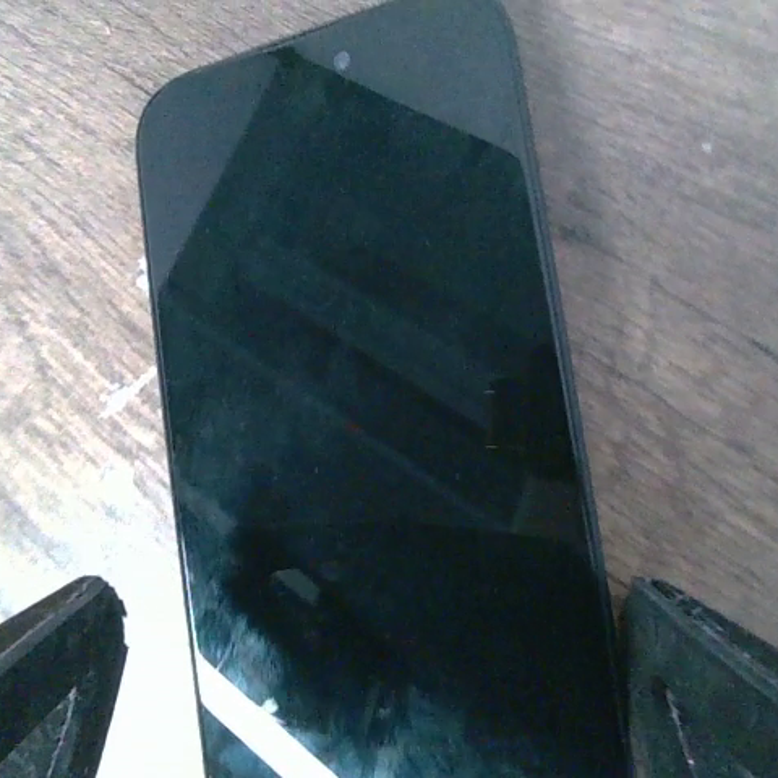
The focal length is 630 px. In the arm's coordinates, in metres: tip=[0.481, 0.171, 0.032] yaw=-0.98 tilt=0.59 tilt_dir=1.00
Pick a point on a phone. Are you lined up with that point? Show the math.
Phone: at (402, 615)
Going straight down, the gripper lands at: (380, 608)
Offset right in the image ≈ 0.003 m
Offset up in the image ≈ -0.001 m
Image right, in the arm's axes = (cos(yaw), sin(yaw)) = (cos(-0.98), sin(-0.98)) = (0.557, -0.830)
Image up, in the arm's axes = (-sin(yaw), cos(yaw)) = (0.830, 0.557)
Move = offset right · image right + offset up · image up = 0.003 · (0.557, -0.830) + (-0.001) · (0.830, 0.557) = (0.001, -0.003) m
New position = tip + move = (0.481, 0.171) + (0.001, -0.003) = (0.482, 0.168) m
Distance to move = √(0.001² + (-0.003)²) = 0.003 m
Lined up (within 0.02 m)? 0.003 < 0.02, so yes
